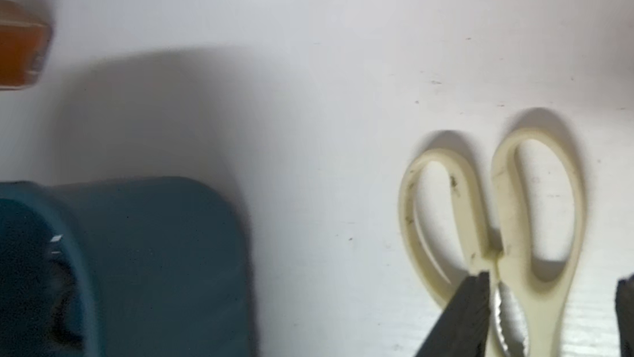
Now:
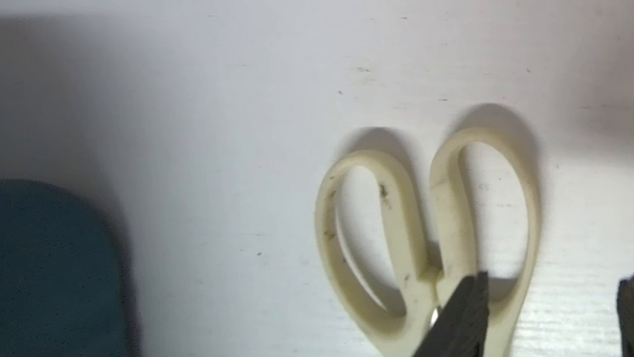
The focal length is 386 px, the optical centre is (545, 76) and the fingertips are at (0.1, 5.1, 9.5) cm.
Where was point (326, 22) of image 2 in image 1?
[406, 44]
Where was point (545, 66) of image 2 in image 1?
[586, 74]
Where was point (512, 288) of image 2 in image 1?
[561, 270]
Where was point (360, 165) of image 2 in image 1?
[434, 160]
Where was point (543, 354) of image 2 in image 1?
[591, 331]
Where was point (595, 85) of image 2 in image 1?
[630, 88]
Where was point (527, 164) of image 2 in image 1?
[573, 158]
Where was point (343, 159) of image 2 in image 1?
[420, 157]
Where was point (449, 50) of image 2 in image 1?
[505, 63]
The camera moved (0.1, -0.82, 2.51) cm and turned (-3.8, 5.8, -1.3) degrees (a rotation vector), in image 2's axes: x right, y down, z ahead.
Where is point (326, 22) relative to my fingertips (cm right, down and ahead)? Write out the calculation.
In image 1: (406, 44)
Lens distortion: small
Corrected for the turn = (406, 44) rotated by (3.8, -5.8, 1.3) degrees = (360, 12)
Parallax in x = 360 − 326 = 34 px
Pixels from centre = 360 − 545 = -185 px
Depth = (focal length × move right − pixels from centre × move ahead) ÷ parallax = (386 × 0.1 − (-185) × 2.51) ÷ 34 = (38.6 − (-464.35)) ÷ 34 = 502.95 ÷ 34 = 14.8 cm
Right of the camera ≈ -8.4 cm
Down from the camera ≈ -1.9 cm
Offset = (right, down, depth) − fingertips = (-8.4, -1.9, 14.8) − (0.1, 5.1, 9.5) = (-8.5, -7.0, 5.3) cm
Is that point where the fingertips would close? no
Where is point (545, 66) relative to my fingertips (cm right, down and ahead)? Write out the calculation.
In image 1: (586, 74)
Lens distortion: small
Corrected for the turn = (586, 74) rotated by (3.8, -5.8, 1.3) degrees = (547, 49)
Parallax in y = 49 − 66 = -17 px
Pixels from centre = 49 − 76 = -27 px
Depth = (focal length × move down − pixels from centre × move ahead) ÷ parallax = (386 × (-0.82) − (-27) × 2.51) ÷ (-17) = (-316.52 − (-67.77)) ÷ (-17) = -248.75 ÷ (-17) = 14.6 cm
Right of the camera = (x − centre x) × depth ÷ focal length = (545 − 545) × 14.6 ÷ 386 = 0.0 cm
Down from the camera = (y − centre y) × depth ÷ focal length = (66 − 76) × 14.6 ÷ 386 = -0.4 cm
Offset = (right, down, depth) − fingertips = (0.0, -0.4, 14.6) − (0.1, 5.1, 9.5) = (-0.1, -5.5, 5.1) cm
Is that point where the fingertips would close? no
